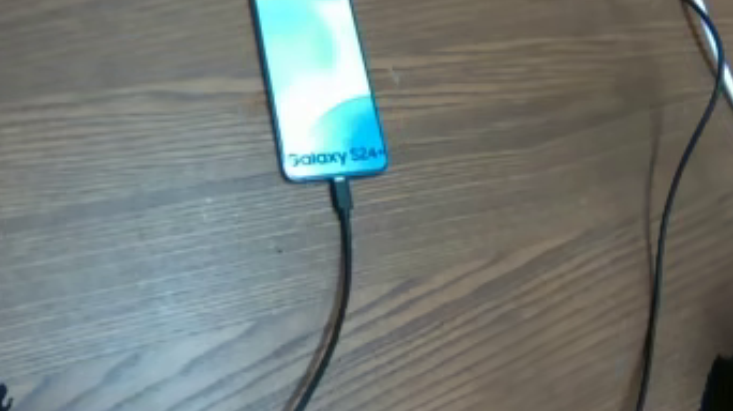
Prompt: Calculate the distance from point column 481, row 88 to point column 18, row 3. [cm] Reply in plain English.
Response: Between point column 481, row 88 and point column 18, row 3, the distance is 33.4 centimetres.

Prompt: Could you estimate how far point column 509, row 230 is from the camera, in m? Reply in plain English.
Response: Point column 509, row 230 appears at a camera distance of 0.511 metres.

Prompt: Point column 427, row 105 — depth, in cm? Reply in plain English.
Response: The estimated depth of point column 427, row 105 from the camera is 51.8 centimetres.

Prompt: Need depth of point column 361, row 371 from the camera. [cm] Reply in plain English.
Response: In camera coordinates, point column 361, row 371 has a depth of 44.1 centimetres.

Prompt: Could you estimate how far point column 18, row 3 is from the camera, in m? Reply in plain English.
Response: The camera is separated from point column 18, row 3 by 0.427 metres.

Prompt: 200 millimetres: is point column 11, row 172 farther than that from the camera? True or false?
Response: true

